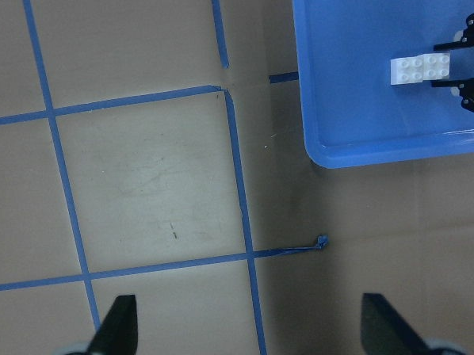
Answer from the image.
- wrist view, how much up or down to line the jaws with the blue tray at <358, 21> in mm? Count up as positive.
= 208
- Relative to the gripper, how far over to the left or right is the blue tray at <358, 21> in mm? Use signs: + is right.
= 161
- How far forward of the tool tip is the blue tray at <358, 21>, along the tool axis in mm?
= 329
